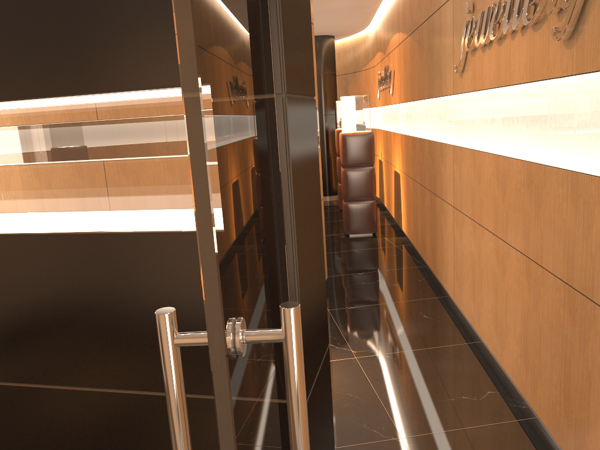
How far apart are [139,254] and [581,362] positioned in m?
1.92

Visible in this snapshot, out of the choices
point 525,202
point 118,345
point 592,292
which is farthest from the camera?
point 525,202

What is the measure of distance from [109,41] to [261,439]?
3.74ft

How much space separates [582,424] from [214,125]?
2.40m

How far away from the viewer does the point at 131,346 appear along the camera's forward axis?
1.61 m

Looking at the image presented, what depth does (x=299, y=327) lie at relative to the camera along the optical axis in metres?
0.62

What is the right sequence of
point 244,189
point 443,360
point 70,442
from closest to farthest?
point 244,189 → point 70,442 → point 443,360

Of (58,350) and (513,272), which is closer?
(58,350)

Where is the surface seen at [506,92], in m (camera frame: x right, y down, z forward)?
(1.20, -0.77, 3.01)

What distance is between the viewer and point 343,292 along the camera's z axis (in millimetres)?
5248

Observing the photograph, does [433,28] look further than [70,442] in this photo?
Yes

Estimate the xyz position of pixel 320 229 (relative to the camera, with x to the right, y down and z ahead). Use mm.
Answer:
(69, 15, 1765)

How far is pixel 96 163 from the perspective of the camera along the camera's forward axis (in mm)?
1510

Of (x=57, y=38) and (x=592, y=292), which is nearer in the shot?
(x=57, y=38)

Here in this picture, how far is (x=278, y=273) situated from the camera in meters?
1.18

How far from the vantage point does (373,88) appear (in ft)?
32.7

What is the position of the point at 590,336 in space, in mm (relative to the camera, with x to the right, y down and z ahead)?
(1216, 465, 2175)

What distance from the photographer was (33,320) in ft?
5.49

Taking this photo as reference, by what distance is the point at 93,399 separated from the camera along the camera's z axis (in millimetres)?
1689

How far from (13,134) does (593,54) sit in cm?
210

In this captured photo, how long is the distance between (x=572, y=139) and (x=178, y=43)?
2.19m

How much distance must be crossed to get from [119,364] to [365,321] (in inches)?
121

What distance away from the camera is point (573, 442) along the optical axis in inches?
93.7
